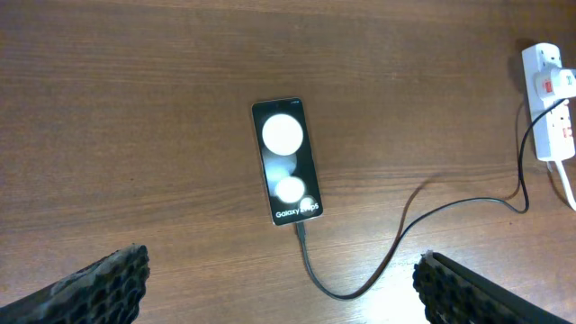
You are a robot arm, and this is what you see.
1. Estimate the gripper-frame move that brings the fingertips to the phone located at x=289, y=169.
Right: 0.1 cm, then down: 11.0 cm, then forward: 27.9 cm
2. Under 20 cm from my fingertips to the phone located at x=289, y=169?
No
